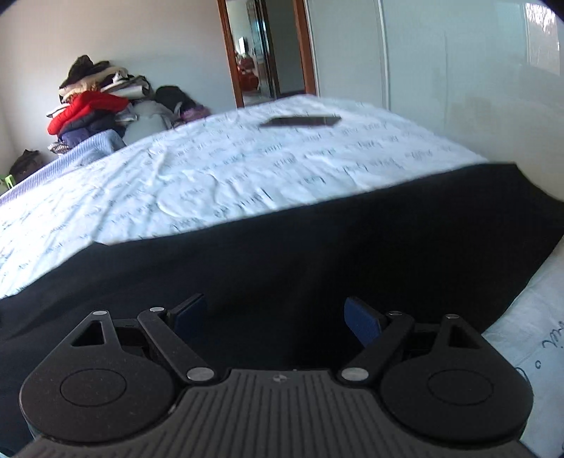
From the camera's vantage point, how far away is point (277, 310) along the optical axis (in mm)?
153

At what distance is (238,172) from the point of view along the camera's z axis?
1.094 feet

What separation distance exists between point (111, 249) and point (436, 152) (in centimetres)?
40.4

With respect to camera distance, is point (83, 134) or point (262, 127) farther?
point (83, 134)

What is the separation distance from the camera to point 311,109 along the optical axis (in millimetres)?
560

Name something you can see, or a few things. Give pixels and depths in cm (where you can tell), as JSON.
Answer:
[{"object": "bed", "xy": [212, 169], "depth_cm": 35.9}, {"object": "black pants", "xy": [282, 254]}]

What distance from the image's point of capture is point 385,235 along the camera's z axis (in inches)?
7.41

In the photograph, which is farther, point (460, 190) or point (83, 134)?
point (83, 134)

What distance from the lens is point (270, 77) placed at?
3571 mm

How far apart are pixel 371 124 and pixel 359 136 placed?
0.070 m

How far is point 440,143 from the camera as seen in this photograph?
32.0cm

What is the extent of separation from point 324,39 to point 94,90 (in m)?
1.740

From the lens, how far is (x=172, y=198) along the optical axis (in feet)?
1.028

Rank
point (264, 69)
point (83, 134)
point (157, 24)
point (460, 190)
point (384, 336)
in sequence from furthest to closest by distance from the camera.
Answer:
point (264, 69) > point (157, 24) > point (83, 134) > point (460, 190) > point (384, 336)

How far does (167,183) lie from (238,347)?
29.2 cm

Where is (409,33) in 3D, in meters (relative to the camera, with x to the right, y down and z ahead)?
(0.411, -0.631, 0.561)

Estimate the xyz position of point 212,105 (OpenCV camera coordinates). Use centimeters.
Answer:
(-64.5, -127.4, 230.4)

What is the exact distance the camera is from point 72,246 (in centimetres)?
26.5
